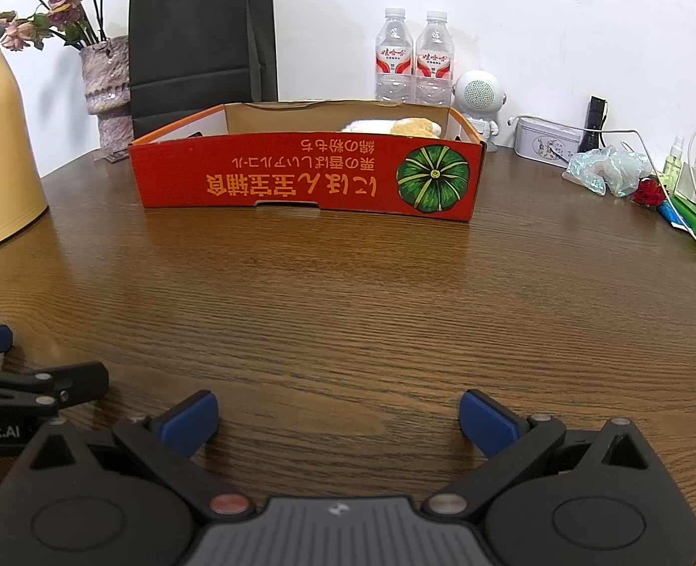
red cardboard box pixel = <307, 175>
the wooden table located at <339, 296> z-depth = 8.7 in.
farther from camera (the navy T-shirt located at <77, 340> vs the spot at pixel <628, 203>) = Not in frame.
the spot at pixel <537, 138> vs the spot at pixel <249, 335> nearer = The spot at pixel <249, 335>.
